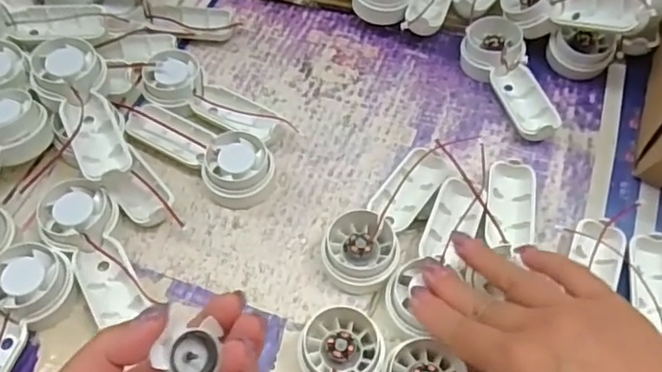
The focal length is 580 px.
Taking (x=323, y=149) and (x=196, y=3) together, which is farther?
(x=196, y=3)

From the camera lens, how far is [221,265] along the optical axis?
0.367 meters

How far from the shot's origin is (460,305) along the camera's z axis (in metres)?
0.307

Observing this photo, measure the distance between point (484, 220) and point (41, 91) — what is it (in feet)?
0.991

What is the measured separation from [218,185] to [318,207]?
0.068 metres

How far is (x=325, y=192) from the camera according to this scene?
39.8 cm

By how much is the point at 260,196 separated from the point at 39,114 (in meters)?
0.154

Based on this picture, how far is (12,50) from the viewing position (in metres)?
0.406

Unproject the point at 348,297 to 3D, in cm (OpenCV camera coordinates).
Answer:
(1.1, 6.9, 35.8)

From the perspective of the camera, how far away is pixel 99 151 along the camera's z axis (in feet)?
1.223

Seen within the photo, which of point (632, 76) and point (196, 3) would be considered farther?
point (196, 3)

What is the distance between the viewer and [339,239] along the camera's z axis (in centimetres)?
36.5

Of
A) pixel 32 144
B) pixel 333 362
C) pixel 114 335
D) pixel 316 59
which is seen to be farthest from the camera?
pixel 316 59

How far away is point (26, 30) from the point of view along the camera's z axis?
0.434m

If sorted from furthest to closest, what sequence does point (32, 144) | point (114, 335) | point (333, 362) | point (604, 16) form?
point (604, 16), point (32, 144), point (333, 362), point (114, 335)

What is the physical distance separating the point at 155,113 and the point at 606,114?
32.9 centimetres

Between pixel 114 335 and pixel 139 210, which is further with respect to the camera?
pixel 139 210

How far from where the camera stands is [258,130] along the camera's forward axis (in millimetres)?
419

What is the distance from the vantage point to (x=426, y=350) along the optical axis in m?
0.327

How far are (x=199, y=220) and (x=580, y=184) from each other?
25.9cm

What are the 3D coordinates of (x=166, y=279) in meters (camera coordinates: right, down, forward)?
(-0.102, 0.058, 0.361)

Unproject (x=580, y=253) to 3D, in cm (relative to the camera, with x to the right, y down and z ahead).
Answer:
(15.4, 4.2, 35.9)

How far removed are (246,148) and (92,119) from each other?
10.4 centimetres
